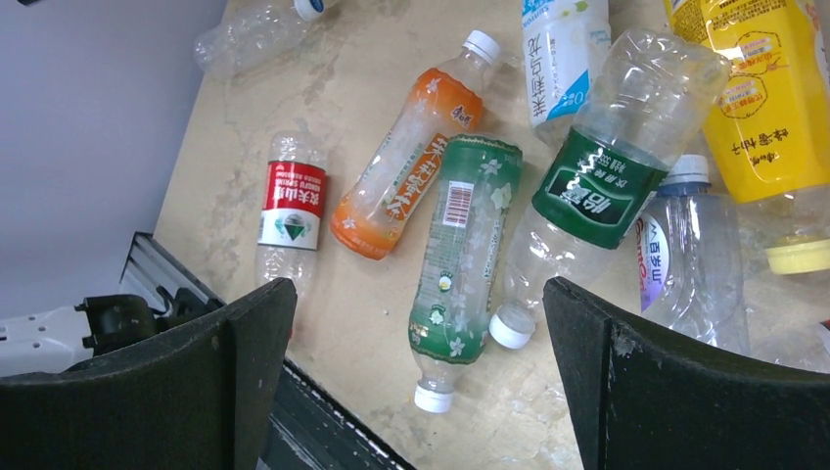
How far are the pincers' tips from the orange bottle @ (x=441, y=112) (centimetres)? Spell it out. twenty-three centimetres
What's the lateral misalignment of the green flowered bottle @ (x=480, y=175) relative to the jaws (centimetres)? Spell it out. right: four centimetres
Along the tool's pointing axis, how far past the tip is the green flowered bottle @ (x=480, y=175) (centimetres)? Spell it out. fifteen centimetres
